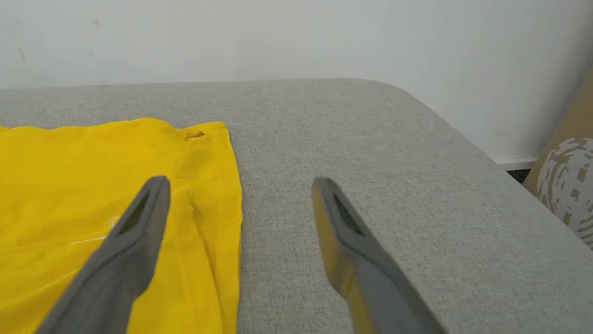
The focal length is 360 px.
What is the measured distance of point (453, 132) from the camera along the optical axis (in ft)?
1.369

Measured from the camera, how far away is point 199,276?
203 mm

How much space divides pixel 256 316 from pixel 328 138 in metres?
0.194

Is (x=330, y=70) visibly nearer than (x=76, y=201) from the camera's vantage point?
No

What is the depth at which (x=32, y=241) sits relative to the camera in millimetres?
203

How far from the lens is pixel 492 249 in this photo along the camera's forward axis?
27.3 cm

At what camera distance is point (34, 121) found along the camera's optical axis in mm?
316

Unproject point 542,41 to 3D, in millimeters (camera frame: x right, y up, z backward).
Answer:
(462, 239, -722)

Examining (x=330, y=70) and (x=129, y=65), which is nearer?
(x=129, y=65)

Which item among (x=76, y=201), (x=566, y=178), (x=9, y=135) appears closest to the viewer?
(x=76, y=201)

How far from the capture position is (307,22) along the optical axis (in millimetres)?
587

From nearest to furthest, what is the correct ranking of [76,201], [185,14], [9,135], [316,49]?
[76,201], [9,135], [185,14], [316,49]

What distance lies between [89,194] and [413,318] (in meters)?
0.239

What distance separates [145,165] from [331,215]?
8.43 inches

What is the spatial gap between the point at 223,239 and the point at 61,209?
0.373 ft

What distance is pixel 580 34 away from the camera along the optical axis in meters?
0.733

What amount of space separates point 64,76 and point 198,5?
25.5 centimetres

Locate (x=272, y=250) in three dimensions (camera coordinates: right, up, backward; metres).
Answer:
(-0.016, -0.054, -0.235)

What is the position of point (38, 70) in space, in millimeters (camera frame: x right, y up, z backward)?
(-421, 157, -518)

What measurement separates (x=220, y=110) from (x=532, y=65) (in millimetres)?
674

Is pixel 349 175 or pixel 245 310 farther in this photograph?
pixel 349 175

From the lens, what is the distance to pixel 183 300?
0.636 feet

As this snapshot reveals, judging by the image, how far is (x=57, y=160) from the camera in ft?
0.861
